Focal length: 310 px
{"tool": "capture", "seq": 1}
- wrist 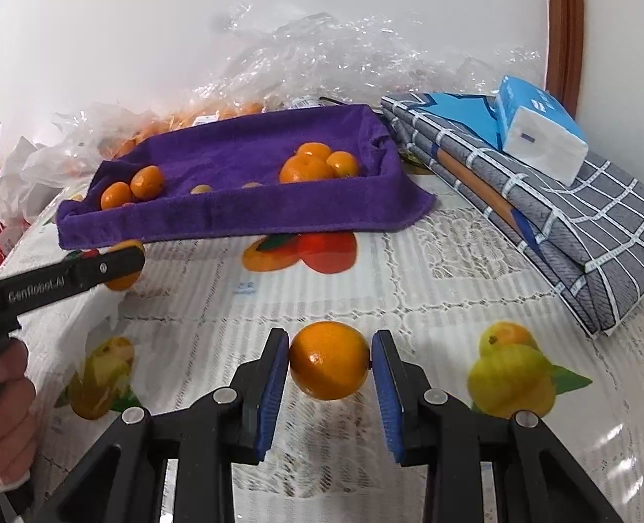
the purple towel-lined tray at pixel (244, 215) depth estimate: 229 millimetres.
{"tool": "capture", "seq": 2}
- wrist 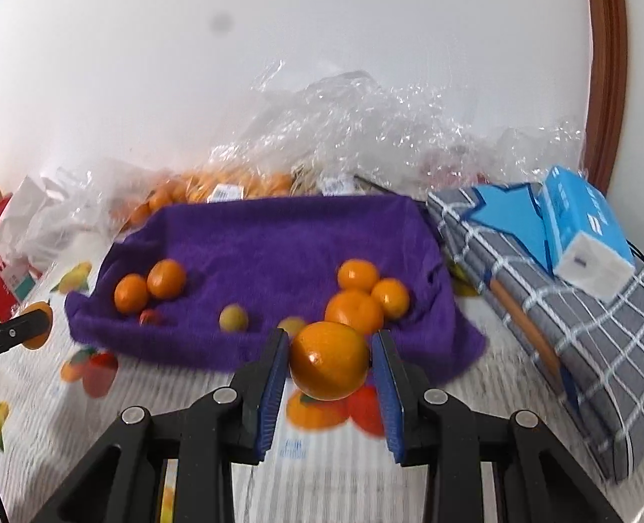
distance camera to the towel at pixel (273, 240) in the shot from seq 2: 351 millimetres.
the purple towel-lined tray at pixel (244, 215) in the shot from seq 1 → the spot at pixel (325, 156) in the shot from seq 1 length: 98 millimetres.
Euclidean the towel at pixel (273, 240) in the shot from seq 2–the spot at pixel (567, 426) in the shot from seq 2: 343 millimetres.
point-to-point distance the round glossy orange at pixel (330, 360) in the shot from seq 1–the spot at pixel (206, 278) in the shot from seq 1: 134 millimetres.
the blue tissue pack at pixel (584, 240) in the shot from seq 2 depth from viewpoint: 194 millimetres.
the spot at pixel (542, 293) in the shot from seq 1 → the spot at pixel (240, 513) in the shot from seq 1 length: 214 millimetres.
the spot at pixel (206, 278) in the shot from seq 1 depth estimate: 210 millimetres.
